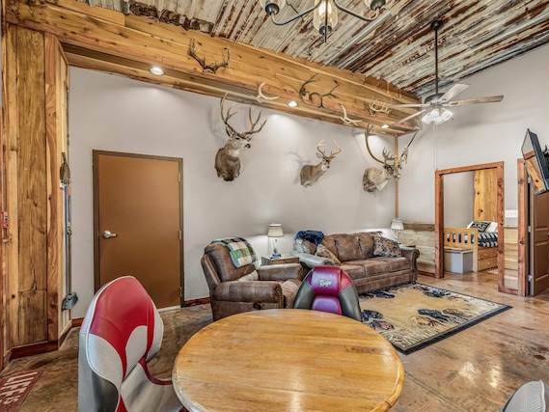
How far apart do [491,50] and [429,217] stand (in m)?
3.00

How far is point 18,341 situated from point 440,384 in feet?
11.8

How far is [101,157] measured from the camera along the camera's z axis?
3.46m

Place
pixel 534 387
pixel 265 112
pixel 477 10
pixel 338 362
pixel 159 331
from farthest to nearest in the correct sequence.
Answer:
pixel 265 112, pixel 477 10, pixel 159 331, pixel 338 362, pixel 534 387

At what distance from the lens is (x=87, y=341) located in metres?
0.96

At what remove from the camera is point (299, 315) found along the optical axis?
1628mm

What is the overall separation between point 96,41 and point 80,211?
1.87 meters

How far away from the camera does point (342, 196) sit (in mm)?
5428

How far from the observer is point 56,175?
270 centimetres

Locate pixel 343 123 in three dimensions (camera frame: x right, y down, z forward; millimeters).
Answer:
(1358, -1589, 5280)

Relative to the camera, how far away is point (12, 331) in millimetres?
2513

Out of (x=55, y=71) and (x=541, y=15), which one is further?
(x=541, y=15)

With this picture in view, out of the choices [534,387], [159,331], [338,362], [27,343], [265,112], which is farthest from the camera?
[265,112]

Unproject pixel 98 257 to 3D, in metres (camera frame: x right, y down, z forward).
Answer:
(-2.14, 0.63, 3.43)

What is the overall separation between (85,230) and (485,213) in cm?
924

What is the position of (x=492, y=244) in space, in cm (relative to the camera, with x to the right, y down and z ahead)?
(484, 86, 591)

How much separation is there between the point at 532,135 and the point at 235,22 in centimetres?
317

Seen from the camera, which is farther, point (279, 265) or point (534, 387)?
point (279, 265)

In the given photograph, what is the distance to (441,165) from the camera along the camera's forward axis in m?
5.30

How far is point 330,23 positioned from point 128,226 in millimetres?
3217

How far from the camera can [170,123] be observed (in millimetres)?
3882

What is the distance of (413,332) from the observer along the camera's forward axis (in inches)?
113

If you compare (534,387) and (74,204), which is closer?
(534,387)
